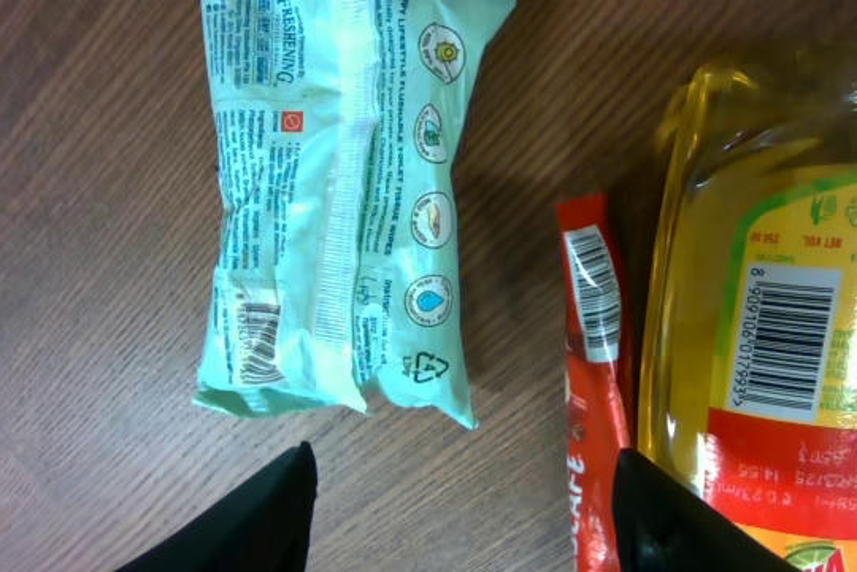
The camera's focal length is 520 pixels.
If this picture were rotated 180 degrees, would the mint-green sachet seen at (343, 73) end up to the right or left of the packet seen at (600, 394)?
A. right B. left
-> A
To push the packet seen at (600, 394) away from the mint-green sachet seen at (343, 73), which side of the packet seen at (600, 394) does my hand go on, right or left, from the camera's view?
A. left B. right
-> A
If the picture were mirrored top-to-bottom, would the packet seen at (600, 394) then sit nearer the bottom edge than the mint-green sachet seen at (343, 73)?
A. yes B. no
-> B
